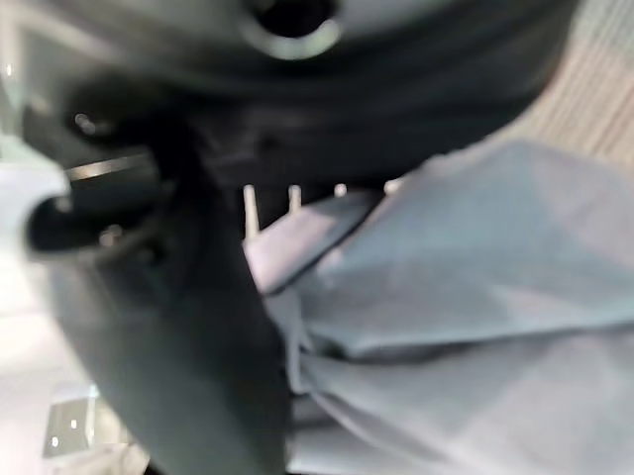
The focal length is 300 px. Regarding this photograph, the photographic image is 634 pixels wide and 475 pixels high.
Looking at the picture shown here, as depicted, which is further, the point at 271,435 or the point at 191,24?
the point at 271,435

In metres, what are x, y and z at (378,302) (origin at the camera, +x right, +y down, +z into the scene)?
(0.019, 0.017, 0.090)

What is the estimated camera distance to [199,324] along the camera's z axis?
5.9 cm

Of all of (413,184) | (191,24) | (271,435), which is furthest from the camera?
(413,184)

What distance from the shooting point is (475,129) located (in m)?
0.072

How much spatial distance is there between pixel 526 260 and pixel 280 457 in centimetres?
9.6

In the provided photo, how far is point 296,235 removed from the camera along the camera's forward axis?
0.096 metres

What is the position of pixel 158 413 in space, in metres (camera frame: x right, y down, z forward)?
(-0.033, 0.035, 0.063)

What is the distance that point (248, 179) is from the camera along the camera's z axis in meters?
0.077

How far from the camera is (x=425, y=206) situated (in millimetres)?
97

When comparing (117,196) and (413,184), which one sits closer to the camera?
(117,196)

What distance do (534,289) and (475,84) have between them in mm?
68

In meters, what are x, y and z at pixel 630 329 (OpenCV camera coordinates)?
(0.097, 0.025, 0.090)

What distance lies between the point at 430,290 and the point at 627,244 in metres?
0.069

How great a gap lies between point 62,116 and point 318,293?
7.1 centimetres

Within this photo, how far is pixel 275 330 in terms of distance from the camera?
78 mm

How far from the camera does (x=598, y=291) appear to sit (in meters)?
0.092

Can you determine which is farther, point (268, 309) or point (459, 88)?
point (268, 309)

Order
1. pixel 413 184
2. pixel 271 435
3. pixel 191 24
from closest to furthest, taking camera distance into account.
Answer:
pixel 191 24, pixel 271 435, pixel 413 184

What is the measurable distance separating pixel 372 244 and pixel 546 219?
62 mm

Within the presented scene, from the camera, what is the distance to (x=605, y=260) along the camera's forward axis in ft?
0.317

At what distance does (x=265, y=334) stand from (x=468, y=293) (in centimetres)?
6.3

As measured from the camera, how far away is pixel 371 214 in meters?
0.097
